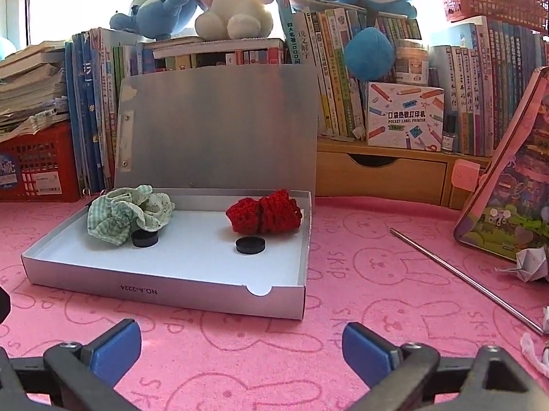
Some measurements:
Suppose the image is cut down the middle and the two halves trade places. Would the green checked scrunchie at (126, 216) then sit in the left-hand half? No.
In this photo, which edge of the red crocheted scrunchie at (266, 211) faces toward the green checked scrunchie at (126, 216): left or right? Left.
